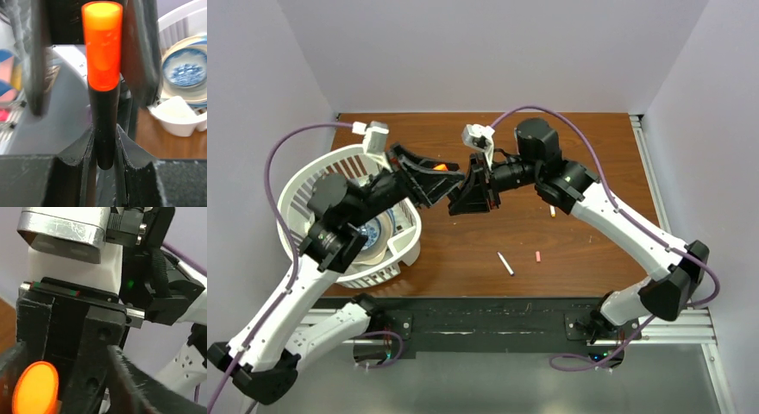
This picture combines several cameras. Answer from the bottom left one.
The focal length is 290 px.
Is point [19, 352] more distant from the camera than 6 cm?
yes
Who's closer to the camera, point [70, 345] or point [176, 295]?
point [70, 345]
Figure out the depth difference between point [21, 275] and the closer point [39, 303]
roughly 73.9 cm
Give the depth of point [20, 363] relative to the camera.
roughly 13.2 cm
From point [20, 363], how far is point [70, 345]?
roughly 5.8 cm
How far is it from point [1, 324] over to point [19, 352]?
roughly 70.2 cm
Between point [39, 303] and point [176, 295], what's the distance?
roughly 16.3 cm
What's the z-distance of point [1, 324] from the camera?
roughly 78.6 cm
